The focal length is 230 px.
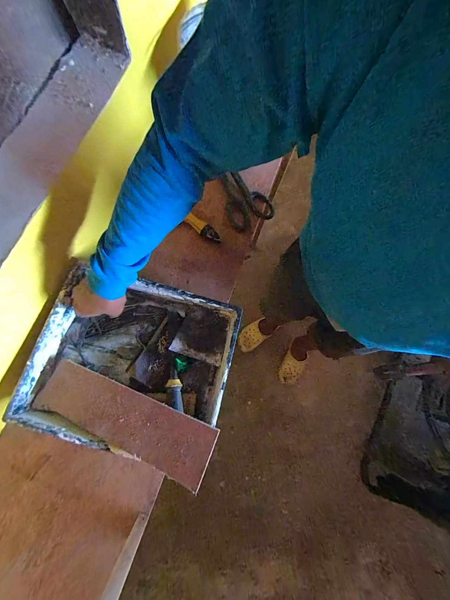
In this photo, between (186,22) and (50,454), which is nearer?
(50,454)

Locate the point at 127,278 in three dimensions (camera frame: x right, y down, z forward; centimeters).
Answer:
(-15.1, -3.2, 34.9)

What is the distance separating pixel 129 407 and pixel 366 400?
3.705 feet

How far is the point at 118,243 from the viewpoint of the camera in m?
0.31

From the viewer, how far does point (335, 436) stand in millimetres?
1057

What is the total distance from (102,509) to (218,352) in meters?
0.33

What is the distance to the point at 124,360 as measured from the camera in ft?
1.38

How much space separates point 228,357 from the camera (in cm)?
42.0

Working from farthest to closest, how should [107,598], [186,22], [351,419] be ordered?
[351,419], [186,22], [107,598]

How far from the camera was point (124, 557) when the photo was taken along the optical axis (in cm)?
29.9

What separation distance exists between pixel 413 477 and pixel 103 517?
3.376 feet

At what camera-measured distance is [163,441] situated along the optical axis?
354 mm

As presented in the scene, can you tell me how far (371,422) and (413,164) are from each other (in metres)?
1.13

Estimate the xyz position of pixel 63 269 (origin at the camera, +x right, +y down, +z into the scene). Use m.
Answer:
(-0.320, -0.058, 0.444)

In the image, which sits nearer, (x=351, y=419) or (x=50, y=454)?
(x=50, y=454)

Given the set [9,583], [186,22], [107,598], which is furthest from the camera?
[186,22]

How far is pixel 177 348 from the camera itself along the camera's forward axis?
1.420 feet

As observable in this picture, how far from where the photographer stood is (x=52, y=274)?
1.415ft

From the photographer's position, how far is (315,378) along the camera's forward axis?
119.5cm

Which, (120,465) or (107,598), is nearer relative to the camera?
(107,598)

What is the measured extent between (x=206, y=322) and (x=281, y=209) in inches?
13.22

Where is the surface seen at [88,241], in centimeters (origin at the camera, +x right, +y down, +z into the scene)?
(-26.6, -11.2, 43.9)

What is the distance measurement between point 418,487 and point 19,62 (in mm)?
1479
